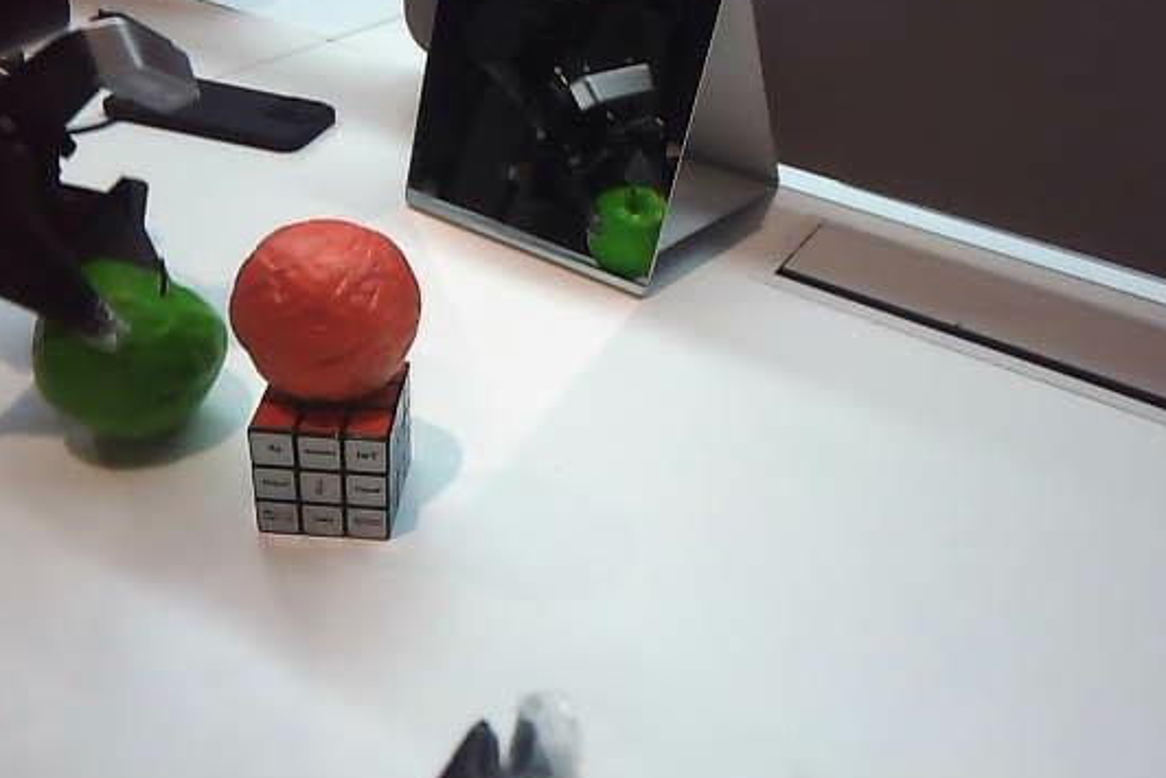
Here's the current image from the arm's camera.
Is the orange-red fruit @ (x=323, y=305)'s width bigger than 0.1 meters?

No.

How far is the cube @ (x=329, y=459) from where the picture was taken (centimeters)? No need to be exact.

41 centimeters.

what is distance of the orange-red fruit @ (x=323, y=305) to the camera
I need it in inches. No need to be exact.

15 inches.

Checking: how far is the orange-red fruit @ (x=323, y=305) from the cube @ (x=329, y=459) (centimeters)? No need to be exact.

7 centimeters.

